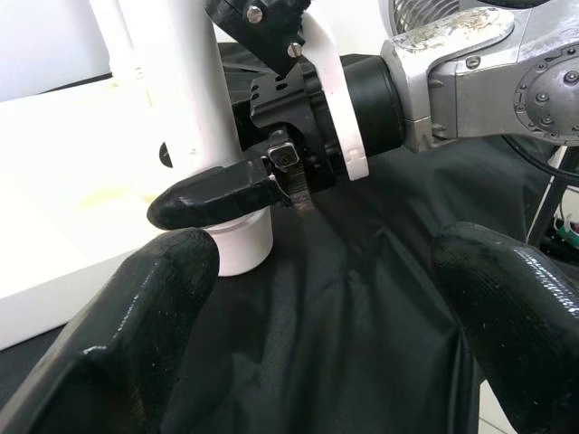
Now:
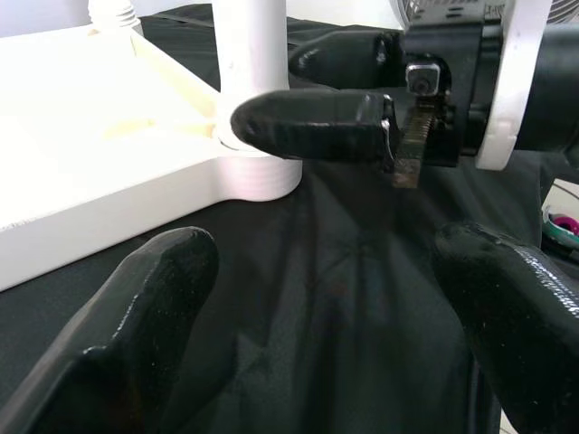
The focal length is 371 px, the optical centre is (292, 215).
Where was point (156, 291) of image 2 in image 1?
on the gripper
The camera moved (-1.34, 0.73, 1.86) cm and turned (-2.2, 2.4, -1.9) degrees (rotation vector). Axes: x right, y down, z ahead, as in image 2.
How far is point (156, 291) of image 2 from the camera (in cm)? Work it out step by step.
Same point in image 1: it moves with the camera, so can't triangulate
Estimated depth ≈ 6.8 cm
